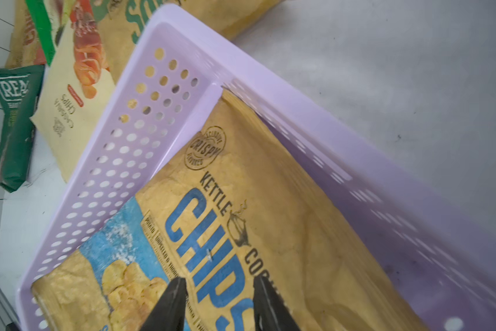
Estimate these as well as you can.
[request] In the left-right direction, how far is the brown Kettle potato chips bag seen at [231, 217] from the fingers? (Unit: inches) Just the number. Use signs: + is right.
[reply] +0.3
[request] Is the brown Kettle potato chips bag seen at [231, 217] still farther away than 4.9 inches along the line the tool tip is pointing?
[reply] Nope
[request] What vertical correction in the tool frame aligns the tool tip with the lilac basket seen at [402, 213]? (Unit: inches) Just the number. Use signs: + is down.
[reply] -1.5
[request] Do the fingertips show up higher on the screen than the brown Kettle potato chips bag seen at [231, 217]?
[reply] Nope
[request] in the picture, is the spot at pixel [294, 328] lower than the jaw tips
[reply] Yep
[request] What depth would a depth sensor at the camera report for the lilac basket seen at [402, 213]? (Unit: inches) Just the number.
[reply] 3.1
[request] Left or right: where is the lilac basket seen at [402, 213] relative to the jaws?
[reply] right
